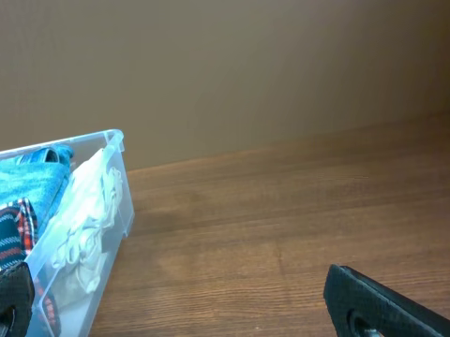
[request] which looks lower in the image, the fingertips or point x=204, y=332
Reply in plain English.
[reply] Point x=204, y=332 is lower in the image.
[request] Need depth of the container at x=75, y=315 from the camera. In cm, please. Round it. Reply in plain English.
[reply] The depth of the container is 28 cm.
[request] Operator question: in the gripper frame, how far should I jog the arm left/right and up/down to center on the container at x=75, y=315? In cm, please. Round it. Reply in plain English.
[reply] Move 11 cm left and 17 cm down.
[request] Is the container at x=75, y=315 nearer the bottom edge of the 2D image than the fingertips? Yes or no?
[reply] Yes.
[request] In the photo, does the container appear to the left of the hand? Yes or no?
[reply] Yes.
